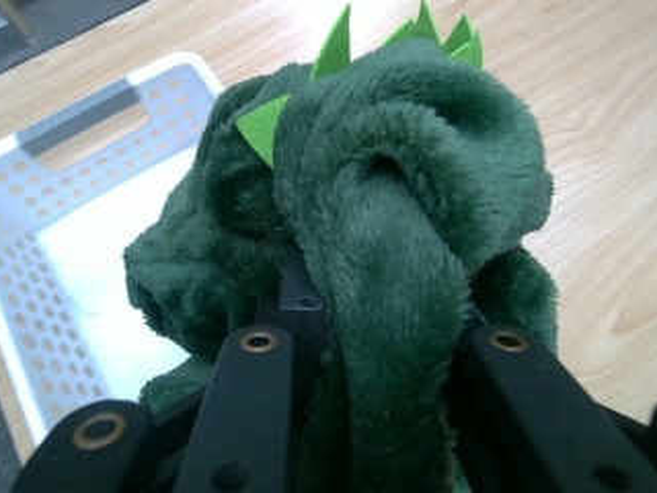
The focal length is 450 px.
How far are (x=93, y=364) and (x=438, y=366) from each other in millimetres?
276

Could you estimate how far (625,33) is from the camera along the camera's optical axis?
15.24 inches

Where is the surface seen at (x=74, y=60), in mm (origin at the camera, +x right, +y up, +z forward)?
(-231, 169, 395)

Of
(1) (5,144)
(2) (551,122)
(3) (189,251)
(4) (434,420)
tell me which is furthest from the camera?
(2) (551,122)

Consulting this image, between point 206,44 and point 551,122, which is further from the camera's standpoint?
point 206,44

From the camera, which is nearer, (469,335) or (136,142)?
(469,335)

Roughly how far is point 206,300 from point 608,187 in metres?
0.323

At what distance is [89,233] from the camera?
322mm

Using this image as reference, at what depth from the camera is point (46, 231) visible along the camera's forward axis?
0.322m

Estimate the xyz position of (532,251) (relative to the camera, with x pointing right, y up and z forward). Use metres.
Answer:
(0.140, -0.004, 0.311)

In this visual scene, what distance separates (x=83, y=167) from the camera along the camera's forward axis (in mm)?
306

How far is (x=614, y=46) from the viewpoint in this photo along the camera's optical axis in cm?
38.2

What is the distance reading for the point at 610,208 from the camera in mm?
323

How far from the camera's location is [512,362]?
0.223 feet

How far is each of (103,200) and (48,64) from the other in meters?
0.167

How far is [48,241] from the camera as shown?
1.048 ft

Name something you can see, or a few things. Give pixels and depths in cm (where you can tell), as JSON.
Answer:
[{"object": "plush toy", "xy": [391, 206]}, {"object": "counter", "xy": [635, 155], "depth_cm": 34.0}, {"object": "basket", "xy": [9, 237], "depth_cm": 27.9}]

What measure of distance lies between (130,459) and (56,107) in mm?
410
